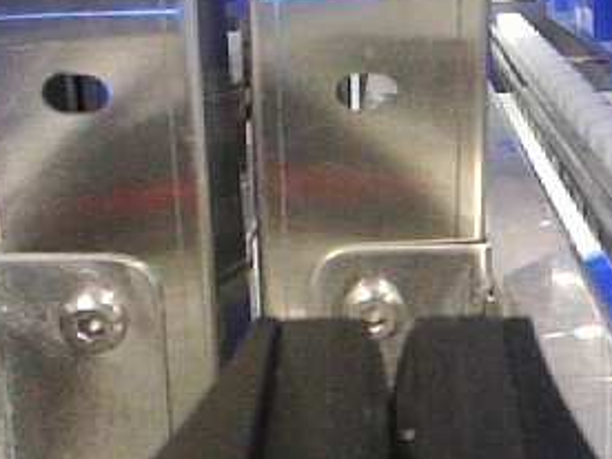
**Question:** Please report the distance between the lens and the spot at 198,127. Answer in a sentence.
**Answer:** The spot at 198,127 lies at roughly 21.6cm from the camera.

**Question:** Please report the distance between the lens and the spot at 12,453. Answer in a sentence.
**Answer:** The spot at 12,453 lies at roughly 25.9cm from the camera.

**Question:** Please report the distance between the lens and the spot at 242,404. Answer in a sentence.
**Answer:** The spot at 242,404 lies at roughly 9.5cm from the camera.

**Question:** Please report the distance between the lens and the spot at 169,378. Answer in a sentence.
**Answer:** The spot at 169,378 lies at roughly 25.2cm from the camera.

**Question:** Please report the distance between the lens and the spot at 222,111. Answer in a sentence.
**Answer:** The spot at 222,111 lies at roughly 20.7cm from the camera.

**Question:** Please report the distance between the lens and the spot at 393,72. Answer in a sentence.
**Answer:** The spot at 393,72 lies at roughly 21.1cm from the camera.

